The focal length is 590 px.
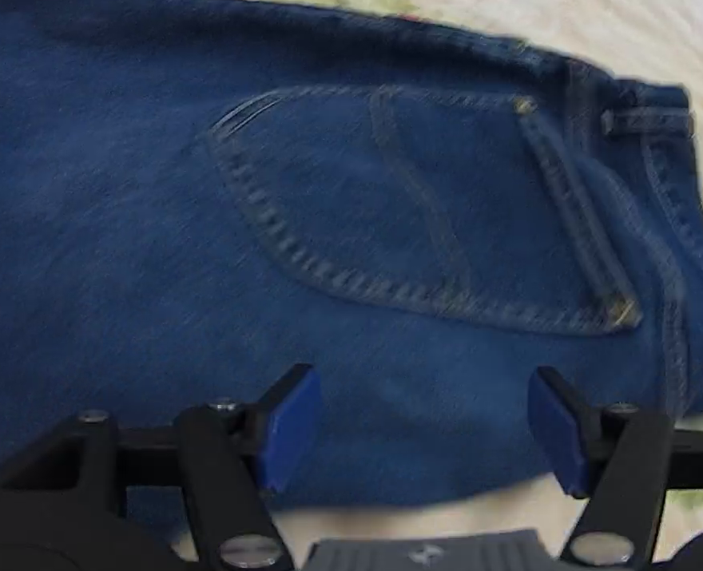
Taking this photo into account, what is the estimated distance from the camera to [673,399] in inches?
9.19

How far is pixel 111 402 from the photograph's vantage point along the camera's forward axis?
0.558ft

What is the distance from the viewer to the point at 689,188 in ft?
1.004

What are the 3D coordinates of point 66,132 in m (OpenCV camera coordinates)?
(-0.125, -0.063, 0.234)

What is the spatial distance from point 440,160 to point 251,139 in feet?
0.287

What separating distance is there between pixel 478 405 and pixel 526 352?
33mm

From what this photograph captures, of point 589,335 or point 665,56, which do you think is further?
point 665,56

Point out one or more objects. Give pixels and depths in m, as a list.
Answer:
- pants [244, 219]: 0.232 m

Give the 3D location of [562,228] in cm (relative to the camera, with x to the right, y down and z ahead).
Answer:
(9.8, -2.6, 26.6)

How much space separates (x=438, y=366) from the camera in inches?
8.53

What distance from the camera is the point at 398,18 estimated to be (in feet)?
0.987

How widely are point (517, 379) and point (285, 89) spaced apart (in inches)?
6.63

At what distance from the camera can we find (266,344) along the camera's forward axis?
0.661 feet

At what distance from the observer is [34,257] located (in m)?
0.196

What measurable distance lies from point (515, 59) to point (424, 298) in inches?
6.48

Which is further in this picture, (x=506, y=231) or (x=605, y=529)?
(x=506, y=231)

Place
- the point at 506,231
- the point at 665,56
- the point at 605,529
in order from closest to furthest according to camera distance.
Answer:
the point at 605,529 < the point at 506,231 < the point at 665,56

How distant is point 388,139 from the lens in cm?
27.1
